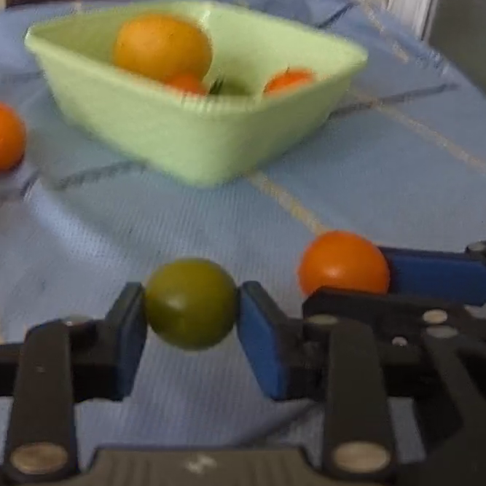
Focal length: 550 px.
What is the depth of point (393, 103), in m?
0.41
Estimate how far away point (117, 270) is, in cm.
22.0
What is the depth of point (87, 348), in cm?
10.3
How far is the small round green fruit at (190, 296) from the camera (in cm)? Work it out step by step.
Real size ~ 2.6 cm
Endpoints: (190, 258), (190, 350)
Size in pixels = 350 - 258 = 92 px
Distance from the camera = focal length * real size / size in pixels = 550 * 2.6 / 92 = 15.5 cm
